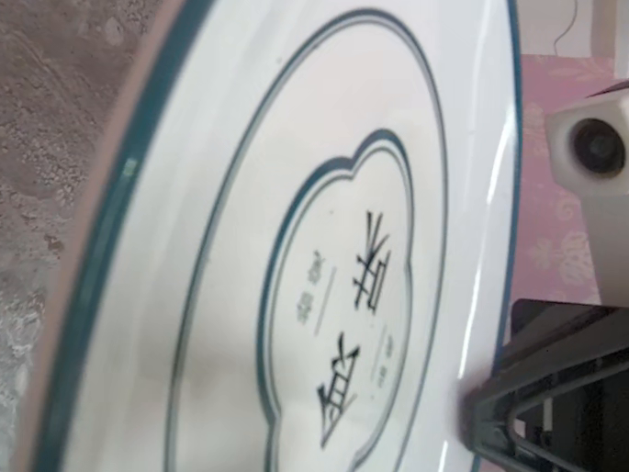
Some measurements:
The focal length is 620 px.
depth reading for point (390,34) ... 10.7 cm
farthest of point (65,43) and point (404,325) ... point (65,43)
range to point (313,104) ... 8.9 cm
